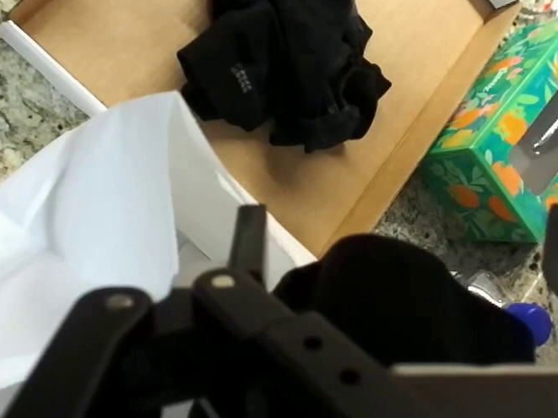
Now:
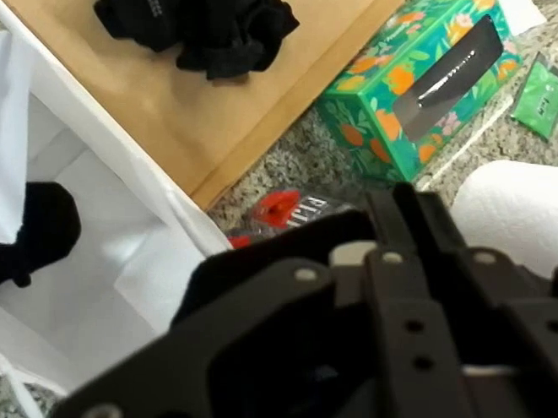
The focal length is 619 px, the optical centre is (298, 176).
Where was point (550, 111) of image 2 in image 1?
out of view
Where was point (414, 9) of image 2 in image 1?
[507, 55]
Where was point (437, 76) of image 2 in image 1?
[550, 120]
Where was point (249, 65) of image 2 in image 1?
[348, 132]
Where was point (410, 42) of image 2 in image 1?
[515, 87]
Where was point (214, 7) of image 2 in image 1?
[305, 74]
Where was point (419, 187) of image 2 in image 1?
hidden
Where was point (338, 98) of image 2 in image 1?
[445, 157]
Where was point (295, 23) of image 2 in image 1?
[386, 83]
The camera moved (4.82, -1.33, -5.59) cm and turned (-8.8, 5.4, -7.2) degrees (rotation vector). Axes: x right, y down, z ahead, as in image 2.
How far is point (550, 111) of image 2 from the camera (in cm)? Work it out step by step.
Match in image 1: out of view, so can't triangulate
Estimated depth ≈ 72.7 cm
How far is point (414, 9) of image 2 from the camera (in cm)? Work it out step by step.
Match in image 1: (507, 55)
Lens distortion: small
Without the rotation = (507, 55) rotated by (8.8, -5.4, 7.2) degrees = (470, -18)
Shift in x = 470 - 414 = 56 px
Pixels from centre = 470 - 298 = 172 px
Depth = (focal length × move right - pixels from centre × move ahead) / shift = (619 × 4.82 - 172 × (-5.59)) / 56 = (2983.58 - (-961.48)) / 56 = 3945.06 / 56 = 70.4 cm
